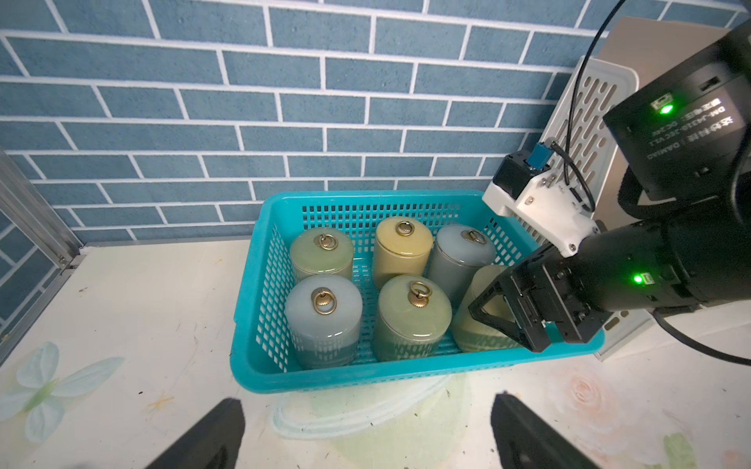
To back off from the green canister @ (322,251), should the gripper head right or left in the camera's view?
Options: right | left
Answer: right
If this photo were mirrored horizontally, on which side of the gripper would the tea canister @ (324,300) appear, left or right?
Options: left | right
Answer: right
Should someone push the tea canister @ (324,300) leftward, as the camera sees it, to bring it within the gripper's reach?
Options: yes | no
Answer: no
